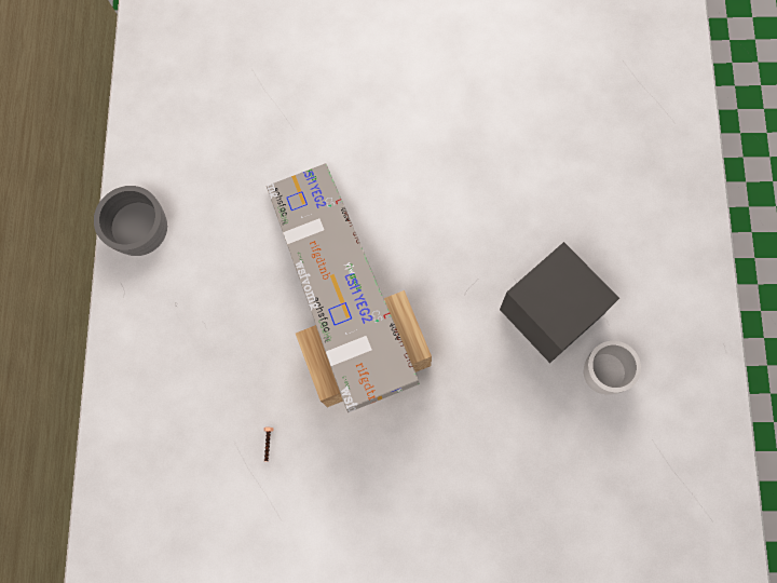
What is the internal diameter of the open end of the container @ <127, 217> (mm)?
44 millimetres
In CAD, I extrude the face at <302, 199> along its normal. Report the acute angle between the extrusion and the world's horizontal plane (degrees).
71 degrees
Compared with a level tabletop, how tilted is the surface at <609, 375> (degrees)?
0 degrees
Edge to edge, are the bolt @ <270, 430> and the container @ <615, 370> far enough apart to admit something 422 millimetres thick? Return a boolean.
false
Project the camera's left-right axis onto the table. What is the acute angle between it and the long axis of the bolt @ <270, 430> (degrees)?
88 degrees
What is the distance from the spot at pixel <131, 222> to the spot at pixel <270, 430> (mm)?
204 millimetres
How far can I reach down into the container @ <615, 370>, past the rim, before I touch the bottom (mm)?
28 millimetres
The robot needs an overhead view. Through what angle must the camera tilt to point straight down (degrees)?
14 degrees
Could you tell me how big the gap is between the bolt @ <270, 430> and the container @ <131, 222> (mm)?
169 millimetres
